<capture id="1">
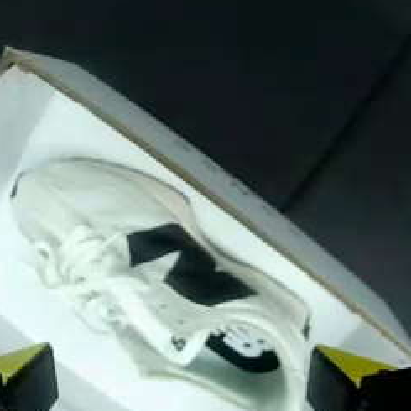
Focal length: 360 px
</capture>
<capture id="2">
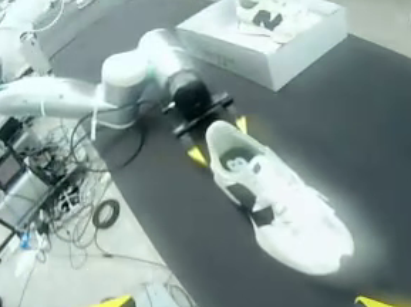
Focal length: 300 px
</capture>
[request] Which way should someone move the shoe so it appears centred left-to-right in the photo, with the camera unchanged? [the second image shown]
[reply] left
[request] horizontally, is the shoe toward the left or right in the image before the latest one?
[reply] left
